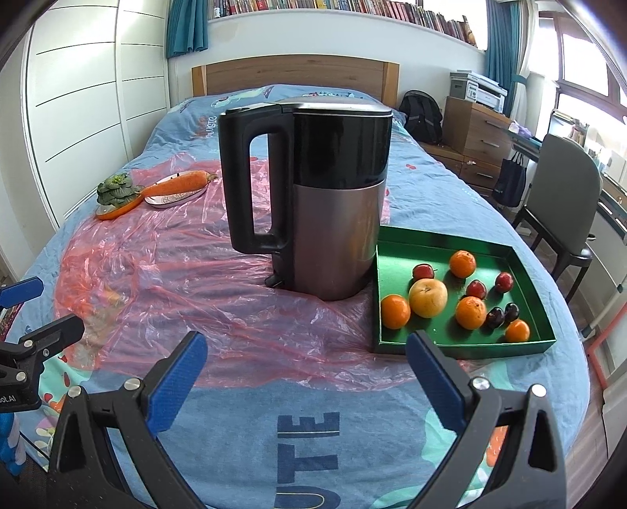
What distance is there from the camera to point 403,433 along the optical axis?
173mm

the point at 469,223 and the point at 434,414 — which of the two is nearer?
the point at 434,414

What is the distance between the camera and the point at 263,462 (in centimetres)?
16.3

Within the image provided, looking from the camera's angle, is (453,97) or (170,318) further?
(453,97)

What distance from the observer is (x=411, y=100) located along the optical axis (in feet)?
4.423

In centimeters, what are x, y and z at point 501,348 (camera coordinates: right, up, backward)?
(24.2, -10.6, -21.2)

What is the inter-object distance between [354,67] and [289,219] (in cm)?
173.6

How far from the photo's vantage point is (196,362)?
0.096 meters

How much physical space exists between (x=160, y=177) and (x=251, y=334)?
62.9 cm

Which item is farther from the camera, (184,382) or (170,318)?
(170,318)

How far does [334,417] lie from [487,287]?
1.032ft

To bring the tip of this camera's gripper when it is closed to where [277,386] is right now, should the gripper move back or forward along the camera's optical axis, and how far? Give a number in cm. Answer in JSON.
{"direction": "forward", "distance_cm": 8.8}

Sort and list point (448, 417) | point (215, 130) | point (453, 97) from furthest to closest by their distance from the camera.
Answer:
point (453, 97), point (215, 130), point (448, 417)

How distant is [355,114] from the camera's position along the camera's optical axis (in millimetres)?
172

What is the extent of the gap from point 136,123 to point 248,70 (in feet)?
2.904

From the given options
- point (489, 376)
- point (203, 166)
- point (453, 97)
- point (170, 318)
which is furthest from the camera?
point (453, 97)

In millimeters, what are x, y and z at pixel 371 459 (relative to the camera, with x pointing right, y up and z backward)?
(60, -182, -161)

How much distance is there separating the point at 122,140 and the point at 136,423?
169.0cm

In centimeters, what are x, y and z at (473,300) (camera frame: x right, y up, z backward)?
(21.5, -4.9, -25.3)

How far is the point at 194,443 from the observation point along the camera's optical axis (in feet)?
0.544

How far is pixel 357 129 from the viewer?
0.594 ft

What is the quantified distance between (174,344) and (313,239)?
0.209 metres

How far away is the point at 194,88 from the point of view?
4.475 feet

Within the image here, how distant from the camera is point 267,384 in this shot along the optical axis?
0.219 meters

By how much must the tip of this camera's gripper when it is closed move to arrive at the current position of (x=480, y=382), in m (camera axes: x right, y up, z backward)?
(0.060, -0.006, 0.068)

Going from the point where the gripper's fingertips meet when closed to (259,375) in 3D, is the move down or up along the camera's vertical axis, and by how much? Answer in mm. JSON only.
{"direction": "down", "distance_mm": 80}

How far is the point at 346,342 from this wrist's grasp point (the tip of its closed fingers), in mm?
152
